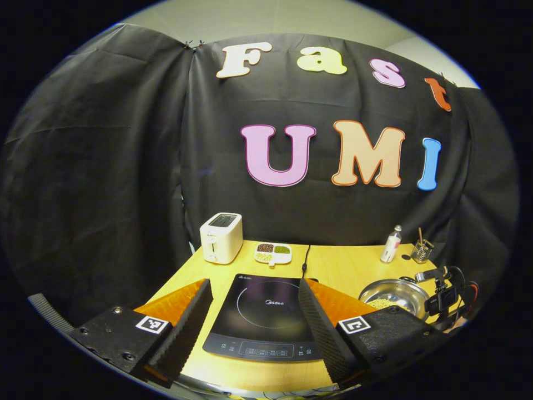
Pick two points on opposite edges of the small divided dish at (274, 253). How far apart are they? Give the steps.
Real span ~ 15.9 cm
Edges: (254, 253), (291, 256)
Span in pixels = sqrt((291 - 254)**2 + (256 - 253)**2) = 37 px
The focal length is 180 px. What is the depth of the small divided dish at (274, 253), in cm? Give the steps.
Distance from the camera = focal length * real span / span in pixels = 180 * 15.9 / 37 = 77.4 cm
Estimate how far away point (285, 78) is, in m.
0.636
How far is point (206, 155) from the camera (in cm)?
82.0
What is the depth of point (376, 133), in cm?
60.9
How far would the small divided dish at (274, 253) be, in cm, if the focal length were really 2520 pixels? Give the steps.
Distance from the camera = focal length * real span / span in pixels = 2520 * 15.9 / 37 = 1082.9 cm
